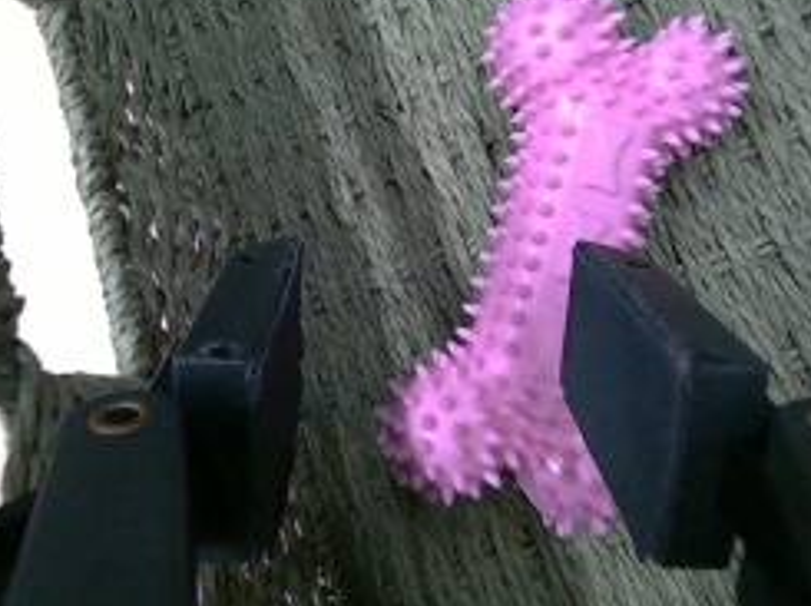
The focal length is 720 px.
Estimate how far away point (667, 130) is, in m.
0.160
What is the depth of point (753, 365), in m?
0.068
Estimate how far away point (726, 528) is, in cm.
7.1
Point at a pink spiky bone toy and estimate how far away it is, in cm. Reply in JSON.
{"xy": [620, 104], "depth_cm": 16.0}
